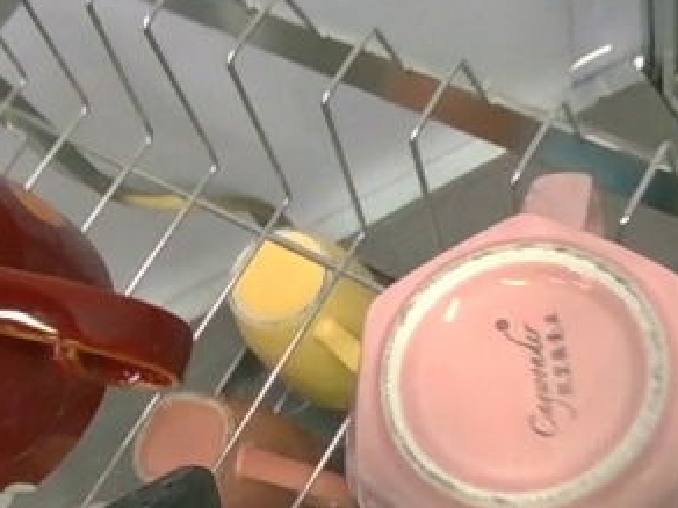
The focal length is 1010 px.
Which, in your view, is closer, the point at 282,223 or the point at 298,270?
the point at 298,270

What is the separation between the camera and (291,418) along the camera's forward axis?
55.3 cm

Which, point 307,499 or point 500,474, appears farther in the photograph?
point 307,499

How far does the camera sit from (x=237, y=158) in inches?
26.41

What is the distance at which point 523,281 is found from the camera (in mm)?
171

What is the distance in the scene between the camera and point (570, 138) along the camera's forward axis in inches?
10.78

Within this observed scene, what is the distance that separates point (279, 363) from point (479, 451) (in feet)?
1.186

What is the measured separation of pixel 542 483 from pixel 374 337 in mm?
39

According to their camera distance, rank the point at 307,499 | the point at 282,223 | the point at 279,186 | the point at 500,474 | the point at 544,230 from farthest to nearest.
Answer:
the point at 279,186
the point at 282,223
the point at 307,499
the point at 544,230
the point at 500,474

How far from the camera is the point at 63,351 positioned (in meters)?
0.290

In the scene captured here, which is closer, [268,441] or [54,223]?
[54,223]

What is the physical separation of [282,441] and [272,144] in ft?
0.726

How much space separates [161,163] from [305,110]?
0.310 feet

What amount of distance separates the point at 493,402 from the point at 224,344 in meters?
0.560

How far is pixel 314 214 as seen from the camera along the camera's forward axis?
727 millimetres

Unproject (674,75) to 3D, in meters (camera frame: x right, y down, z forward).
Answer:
(0.237, -0.128, 0.700)

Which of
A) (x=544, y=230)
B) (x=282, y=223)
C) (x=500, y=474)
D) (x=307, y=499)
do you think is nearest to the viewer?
(x=500, y=474)

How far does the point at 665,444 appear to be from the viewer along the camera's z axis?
0.153m

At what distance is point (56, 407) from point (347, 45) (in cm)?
13.3

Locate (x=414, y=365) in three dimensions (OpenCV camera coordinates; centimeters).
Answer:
(1.3, 1.9, 16.8)

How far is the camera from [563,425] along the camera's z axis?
0.157 metres

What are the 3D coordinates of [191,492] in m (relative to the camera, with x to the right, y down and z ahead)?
(-0.019, 0.032, 0.139)

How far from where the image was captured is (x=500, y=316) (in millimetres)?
169
